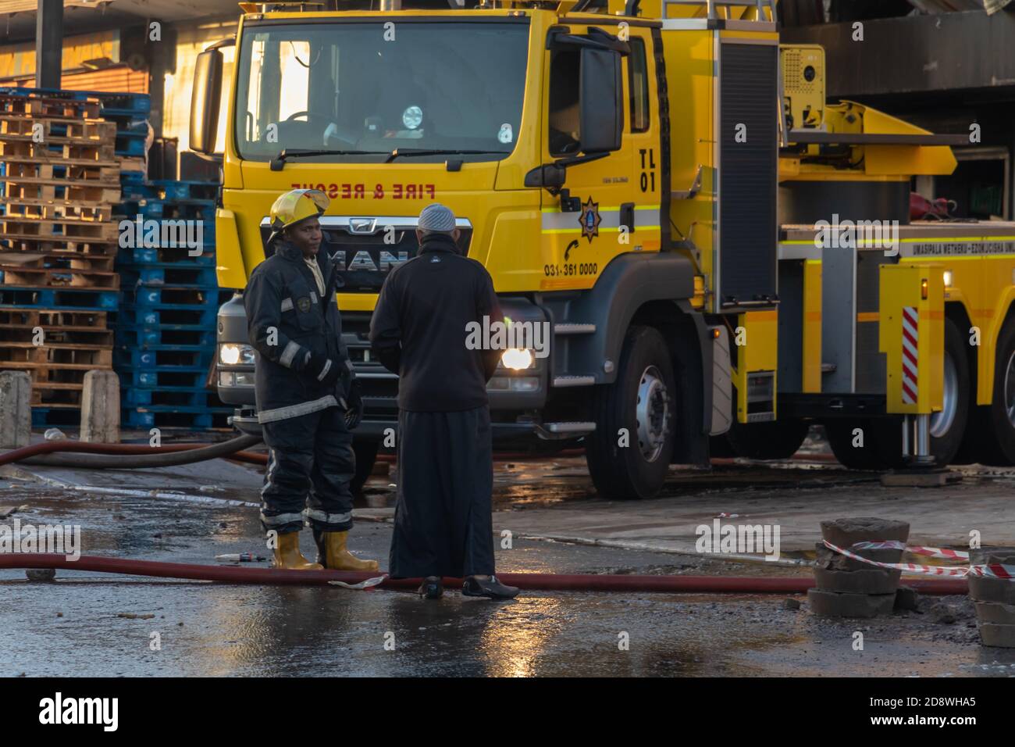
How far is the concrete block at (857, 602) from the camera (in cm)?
814.1
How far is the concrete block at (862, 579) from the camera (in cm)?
813.3
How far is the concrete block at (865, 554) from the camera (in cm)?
814.8
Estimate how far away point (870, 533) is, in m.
8.19
